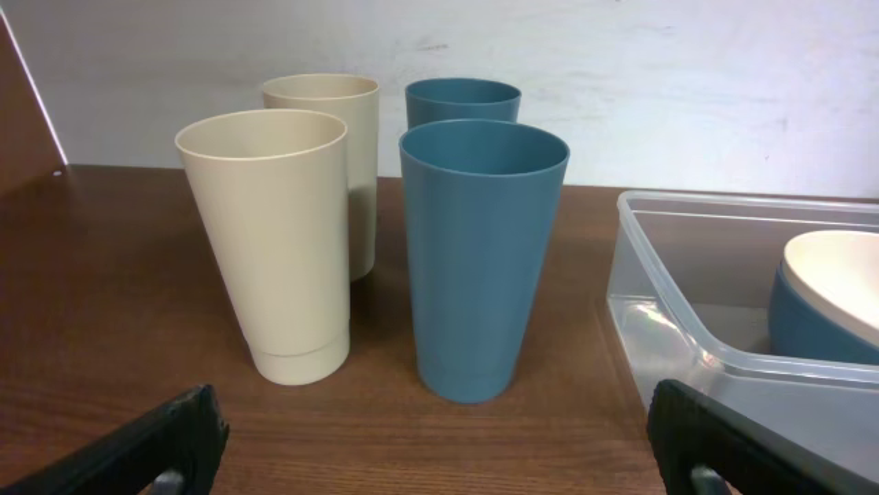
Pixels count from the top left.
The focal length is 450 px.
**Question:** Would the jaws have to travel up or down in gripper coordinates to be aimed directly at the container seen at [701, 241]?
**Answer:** Down.

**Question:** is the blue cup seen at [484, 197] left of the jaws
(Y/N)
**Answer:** N.

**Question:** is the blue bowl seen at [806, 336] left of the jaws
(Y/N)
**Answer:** N.

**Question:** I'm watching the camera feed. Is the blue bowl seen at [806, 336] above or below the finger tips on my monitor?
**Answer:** Above.

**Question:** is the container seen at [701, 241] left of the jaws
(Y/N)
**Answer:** N.

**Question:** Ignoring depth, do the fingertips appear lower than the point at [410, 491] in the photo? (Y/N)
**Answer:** N.

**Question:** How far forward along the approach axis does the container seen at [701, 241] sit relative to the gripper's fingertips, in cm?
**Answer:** 25.9 cm.

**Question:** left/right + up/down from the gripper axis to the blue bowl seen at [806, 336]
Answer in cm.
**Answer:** Right: 24.1 cm, then down: 10.7 cm.

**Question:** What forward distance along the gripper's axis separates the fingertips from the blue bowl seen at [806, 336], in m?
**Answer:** 0.165 m.

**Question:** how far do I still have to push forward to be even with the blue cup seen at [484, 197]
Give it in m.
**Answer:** 0.124 m.

